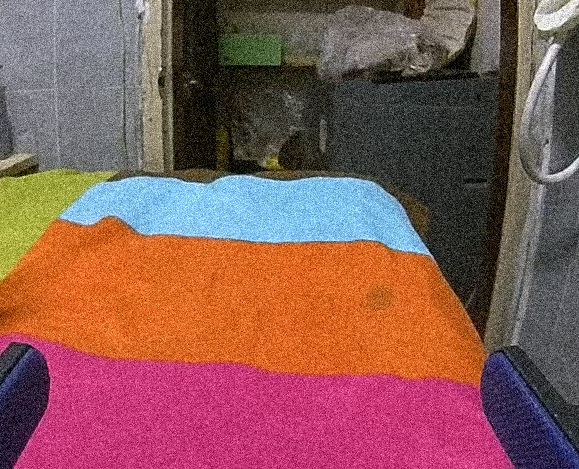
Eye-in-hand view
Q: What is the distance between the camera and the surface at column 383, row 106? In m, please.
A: The estimated depth of the surface at column 383, row 106 from the camera is 1.24 m.
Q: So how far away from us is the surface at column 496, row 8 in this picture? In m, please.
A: The distance from the camera to the surface at column 496, row 8 is 1.35 m.
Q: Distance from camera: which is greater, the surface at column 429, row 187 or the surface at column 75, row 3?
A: Looking at the surface at column 429, row 187 and the surface at column 75, row 3, the one further back is the surface at column 429, row 187.
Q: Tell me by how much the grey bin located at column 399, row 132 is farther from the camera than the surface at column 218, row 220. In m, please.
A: The grey bin located at column 399, row 132 is more remote from the camera than the surface at column 218, row 220 by 0.76 m.
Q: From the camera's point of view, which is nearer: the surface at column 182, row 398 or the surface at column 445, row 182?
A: In the comparison between the surface at column 182, row 398 and the surface at column 445, row 182, the closer to the camera is the surface at column 182, row 398.
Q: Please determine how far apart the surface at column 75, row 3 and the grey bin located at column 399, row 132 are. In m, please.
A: The actual distance between the surface at column 75, row 3 and the grey bin located at column 399, row 132 is close to 0.81 m.
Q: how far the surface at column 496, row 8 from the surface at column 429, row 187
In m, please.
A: The distance of the surface at column 496, row 8 from the surface at column 429, row 187 is about 0.60 m.
